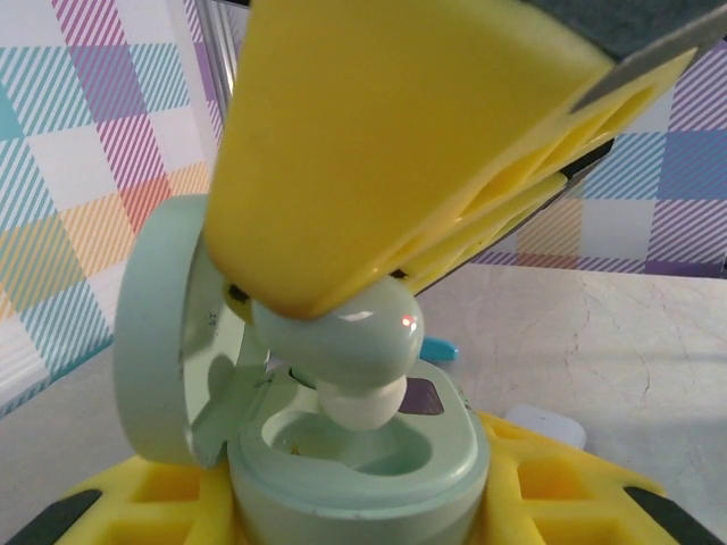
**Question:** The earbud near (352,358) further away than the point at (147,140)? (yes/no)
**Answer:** No.

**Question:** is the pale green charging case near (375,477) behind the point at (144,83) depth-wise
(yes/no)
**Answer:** No.

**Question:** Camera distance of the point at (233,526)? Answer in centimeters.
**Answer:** Maybe 5.6 centimeters.

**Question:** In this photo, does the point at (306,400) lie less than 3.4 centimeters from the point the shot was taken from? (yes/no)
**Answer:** No.

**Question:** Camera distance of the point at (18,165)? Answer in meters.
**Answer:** Depth: 0.484 meters.

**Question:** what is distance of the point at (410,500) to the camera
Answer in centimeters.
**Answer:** 5.2 centimeters.

